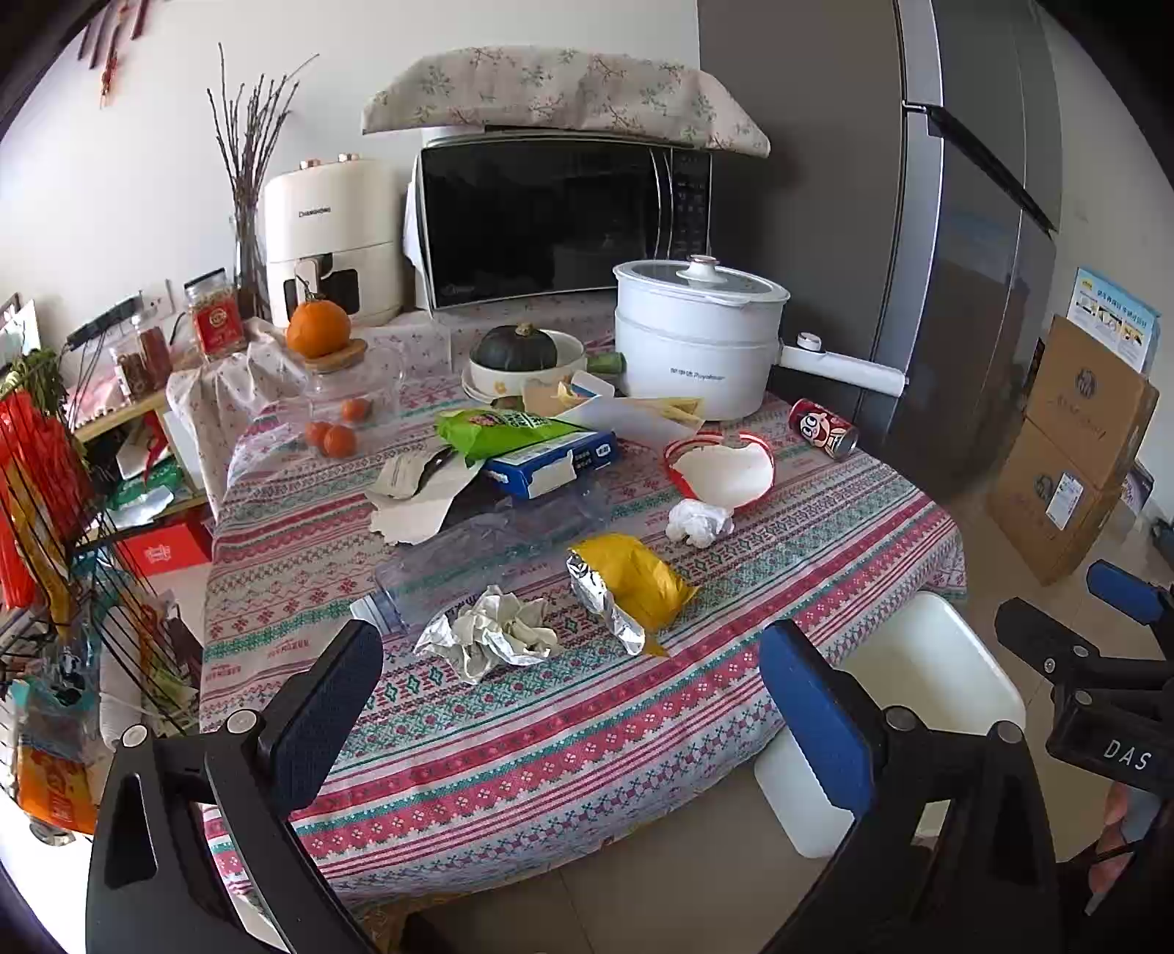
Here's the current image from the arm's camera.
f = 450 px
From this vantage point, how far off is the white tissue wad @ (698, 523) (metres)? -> 0.376 metres or so.
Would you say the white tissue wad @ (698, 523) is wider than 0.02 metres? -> yes
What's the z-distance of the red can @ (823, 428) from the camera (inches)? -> It's about 19.5 inches away.
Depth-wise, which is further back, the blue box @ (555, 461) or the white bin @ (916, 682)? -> That's the white bin.
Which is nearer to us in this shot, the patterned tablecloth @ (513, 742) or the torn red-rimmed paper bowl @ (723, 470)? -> It's the patterned tablecloth.
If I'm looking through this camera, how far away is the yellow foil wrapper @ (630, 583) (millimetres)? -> Estimated at 326 millimetres.
